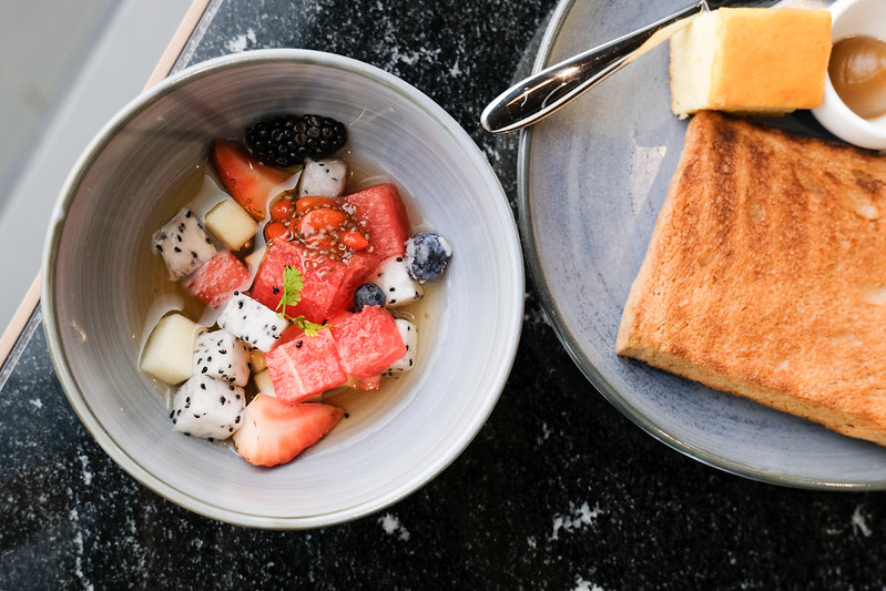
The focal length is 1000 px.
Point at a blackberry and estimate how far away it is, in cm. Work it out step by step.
Location: (294, 139)
Opposite edges: (246, 143), (346, 134)
Size in pixels = √((346 - 246)² + (143 - 134)²) = 100 px
True size ≈ 3.4 cm
Distance from the camera = focal length · true size / size in pixels = 1000 · 3.4 / 100 = 34.0 cm
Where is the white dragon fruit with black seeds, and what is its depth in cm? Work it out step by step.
Location: (207, 408)
Opposite edges: (172, 408), (245, 406)
Size in pixels = √((245 - 172)² + (408 - 406)²) = 73 px
True size ≈ 2.5 cm
Distance from the camera = focal length · true size / size in pixels = 1000 · 2.5 / 73 = 34.2 cm
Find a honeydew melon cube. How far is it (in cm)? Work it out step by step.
Location: (170, 349)
Opposite edges: (161, 380), (181, 314)
Size in pixels = √((181 - 161)² + (380 - 314)²) = 69 px
True size ≈ 2.4 cm
Distance from the camera = focal length · true size / size in pixels = 1000 · 2.4 / 69 = 34.8 cm
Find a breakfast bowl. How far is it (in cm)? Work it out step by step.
Location: (139, 289)
Opposite edges: (52, 220), (511, 359)
Size in pixels = √((511 - 52)² + (359 - 220)²) = 480 px
True size ≈ 15.8 cm
Distance from the camera = focal length · true size / size in pixels = 1000 · 15.8 / 480 = 32.9 cm
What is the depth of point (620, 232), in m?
0.368
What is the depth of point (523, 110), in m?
0.346
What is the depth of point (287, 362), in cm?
34.1
